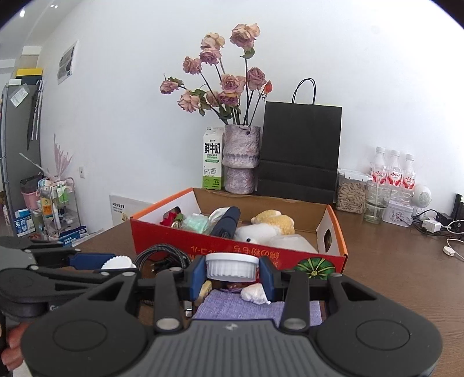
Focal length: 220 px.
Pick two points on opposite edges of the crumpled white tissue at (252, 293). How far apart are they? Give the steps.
Real size ≈ 2.7 cm
Edges: (248, 285), (258, 305)
Size in the image = √((258 − 248)² + (305 − 285)²) = 22 px
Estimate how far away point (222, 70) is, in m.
0.740
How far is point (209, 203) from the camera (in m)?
0.524
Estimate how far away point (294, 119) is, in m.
0.616
